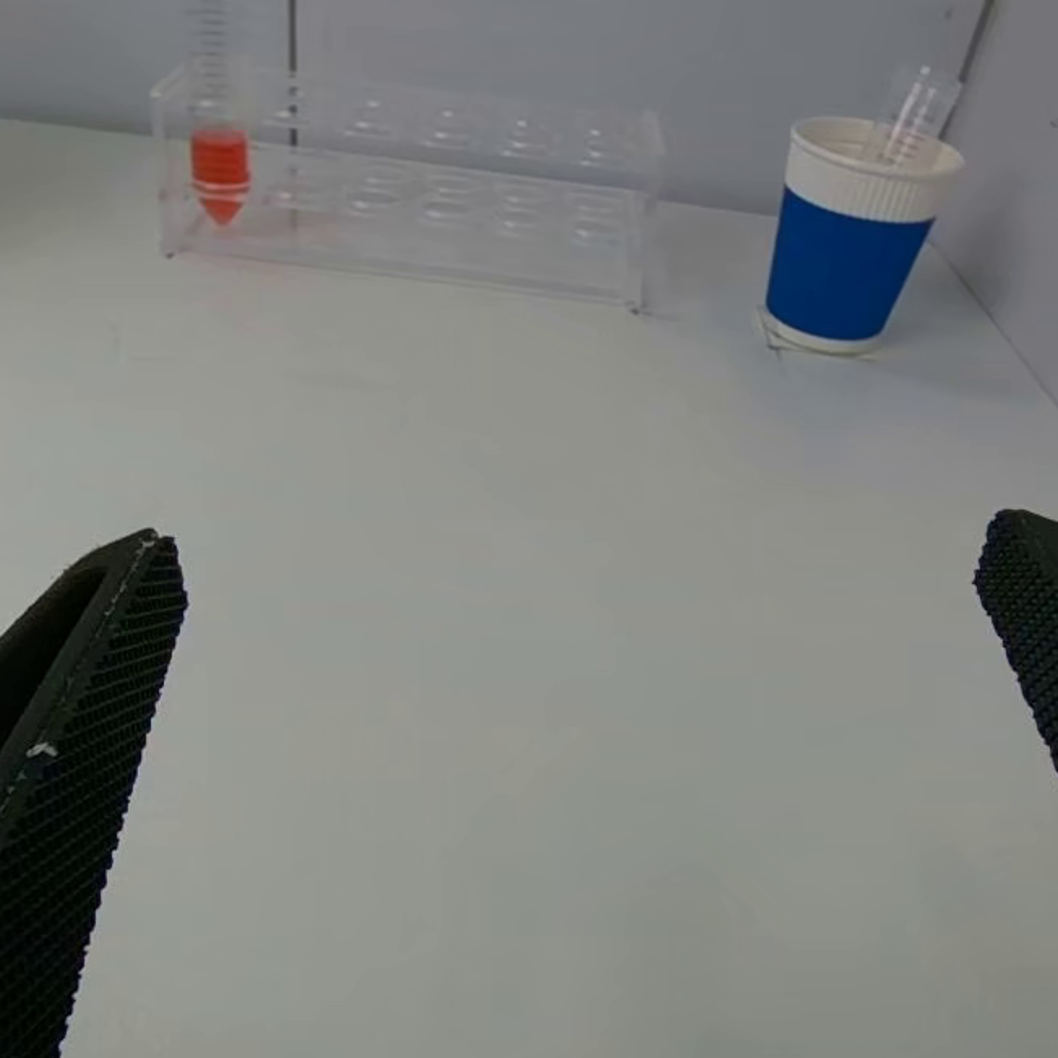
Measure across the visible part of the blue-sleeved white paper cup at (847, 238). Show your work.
Physical span ≈ 8.7 cm
Opposite edges: (812, 349), (872, 162)
Span in the image = sqrt((872 - 812)^2 + (349 - 162)^2) = 196 px
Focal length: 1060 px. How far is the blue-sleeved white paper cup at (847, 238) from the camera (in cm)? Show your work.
Distance = focal length * physical span / span in the image = 1060 * 8.7 / 196 = 47.1 cm
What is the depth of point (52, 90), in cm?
64.5
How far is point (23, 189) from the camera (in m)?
0.559
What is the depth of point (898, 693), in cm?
32.1
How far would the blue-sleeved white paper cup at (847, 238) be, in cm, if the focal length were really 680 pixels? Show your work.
Distance = focal length * physical span / span in the image = 680 * 8.7 / 196 = 30.2 cm
